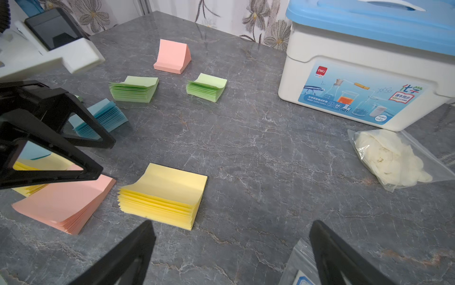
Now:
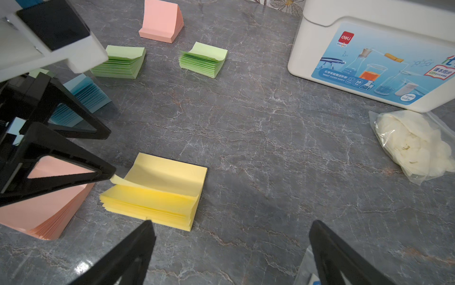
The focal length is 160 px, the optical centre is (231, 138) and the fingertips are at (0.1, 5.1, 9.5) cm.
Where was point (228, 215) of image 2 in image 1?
[224, 217]
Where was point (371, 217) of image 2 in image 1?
[352, 221]
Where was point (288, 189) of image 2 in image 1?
[277, 195]
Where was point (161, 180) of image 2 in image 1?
[167, 186]
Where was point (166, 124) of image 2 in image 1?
[174, 139]
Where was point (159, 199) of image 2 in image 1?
[165, 202]
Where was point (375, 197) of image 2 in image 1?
[356, 203]
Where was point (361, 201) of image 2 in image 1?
[343, 207]
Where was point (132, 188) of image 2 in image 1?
[141, 192]
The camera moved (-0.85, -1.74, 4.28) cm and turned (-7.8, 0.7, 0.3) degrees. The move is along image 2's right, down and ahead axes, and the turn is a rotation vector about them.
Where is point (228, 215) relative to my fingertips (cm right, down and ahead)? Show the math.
Match in image 1: (224, 217)
Lens distortion: small
Corrected for the turn = (224, 217) rotated by (7.8, -0.7, -0.3) degrees = (223, 192)
Shift in y = 192 − 215 = -23 px
Pixels from centre = 192 − 138 = 54 px
Depth = (focal length × move down − pixels from centre × move ahead) ÷ shift = (160 × (-1.74) − 54 × 4.28) ÷ (-23) = (-278.4 − 231.12) ÷ (-23) = -509.52 ÷ (-23) = 22.2 cm
Right of the camera ≈ -0.4 cm
Down from the camera ≈ 9.9 cm
From the fingertips = (right, down, depth) − fingertips = (-0.4, 9.9, 22.2) − (0.1, 5.1, 9.5) = (-0.5, 4.8, 12.7) cm
Would the fingertips close on that exact spot? no
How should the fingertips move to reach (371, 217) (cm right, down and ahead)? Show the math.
Match in image 1: (352, 221)
Lens distortion: small
Corrected for the turn = (352, 221) rotated by (7.8, -0.7, -0.3) degrees = (343, 194)
Shift in x = 343 − 371 = -28 px
Pixels from centre = 343 − 231 = 112 px
Depth = (focal length × move right − pixels from centre × move ahead) ÷ shift = (160 × (-0.85) − 112 × 4.28) ÷ (-28) = (-136 − 479.36) ÷ (-28) = -615.36 ÷ (-28) = 22.0 cm
Right of the camera ≈ 19.3 cm
Down from the camera ≈ 10.2 cm
From the fingertips = (right, down, depth) − fingertips = (19.3, 10.2, 22.0) − (0.1, 5.1, 9.5) = (19.2, 5.1, 12.5) cm
Would the fingertips close on that exact spot? no
